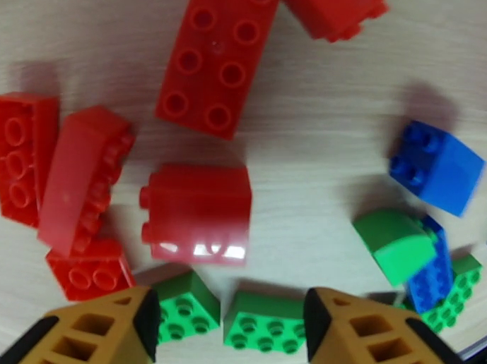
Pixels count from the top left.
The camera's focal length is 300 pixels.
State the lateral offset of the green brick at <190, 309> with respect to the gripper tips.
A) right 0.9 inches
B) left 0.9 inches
B)
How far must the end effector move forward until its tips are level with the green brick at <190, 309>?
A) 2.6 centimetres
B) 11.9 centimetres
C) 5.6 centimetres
A)
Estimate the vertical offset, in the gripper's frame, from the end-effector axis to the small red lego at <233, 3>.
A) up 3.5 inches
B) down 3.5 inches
A)
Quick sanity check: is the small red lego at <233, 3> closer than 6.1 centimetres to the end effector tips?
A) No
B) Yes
A)
